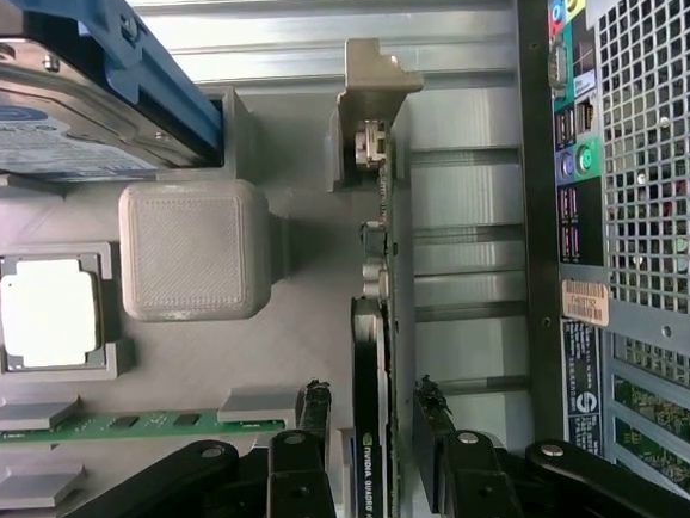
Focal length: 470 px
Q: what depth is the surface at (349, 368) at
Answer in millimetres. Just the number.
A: 237
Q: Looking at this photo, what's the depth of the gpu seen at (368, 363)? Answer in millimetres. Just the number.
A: 162
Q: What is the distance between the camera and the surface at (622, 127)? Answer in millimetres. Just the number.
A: 171
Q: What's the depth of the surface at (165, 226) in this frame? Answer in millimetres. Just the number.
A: 94
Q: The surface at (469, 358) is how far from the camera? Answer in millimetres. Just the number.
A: 244
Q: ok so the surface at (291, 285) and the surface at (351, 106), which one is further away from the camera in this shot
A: surface at (291, 285)
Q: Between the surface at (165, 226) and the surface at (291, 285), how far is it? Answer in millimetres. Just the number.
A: 143
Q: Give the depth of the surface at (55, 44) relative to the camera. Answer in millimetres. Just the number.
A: 88
